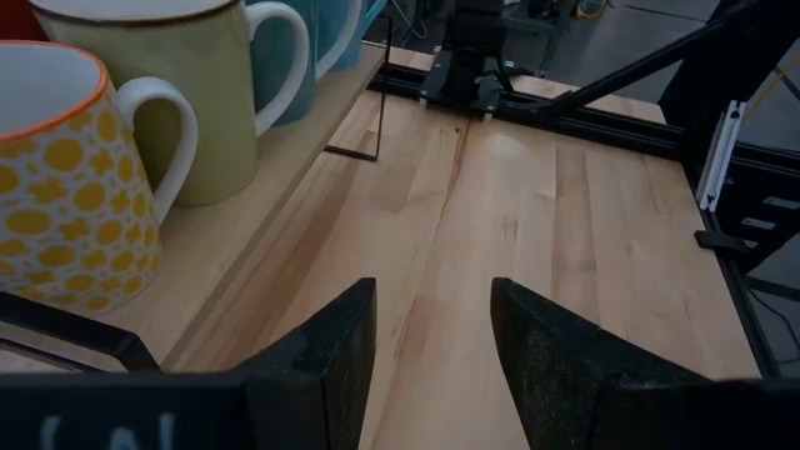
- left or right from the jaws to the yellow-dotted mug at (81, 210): left
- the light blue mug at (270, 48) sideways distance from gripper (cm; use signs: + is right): -9.7
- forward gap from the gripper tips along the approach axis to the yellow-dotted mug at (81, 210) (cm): 5.5
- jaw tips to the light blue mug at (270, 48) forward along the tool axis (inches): 7.4
